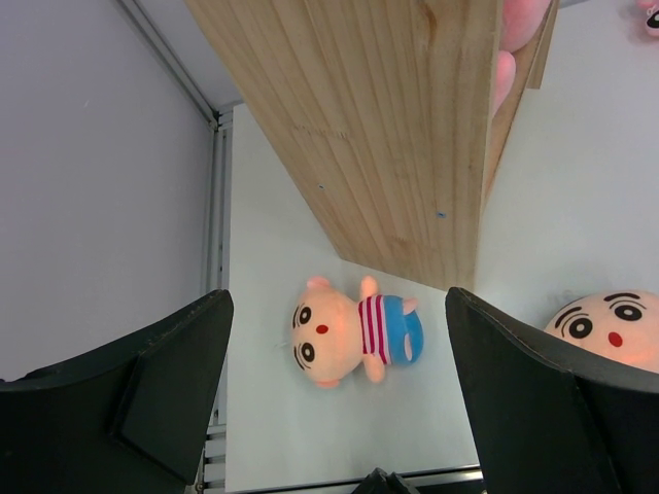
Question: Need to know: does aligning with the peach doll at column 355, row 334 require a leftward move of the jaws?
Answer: nope

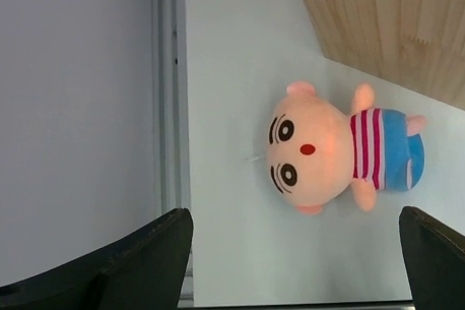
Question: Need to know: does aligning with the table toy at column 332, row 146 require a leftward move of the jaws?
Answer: nope

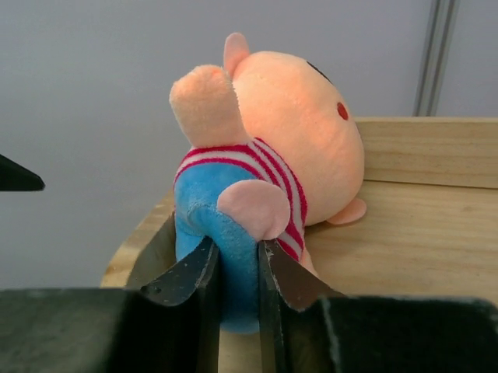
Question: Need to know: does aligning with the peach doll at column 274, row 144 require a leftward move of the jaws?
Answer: nope

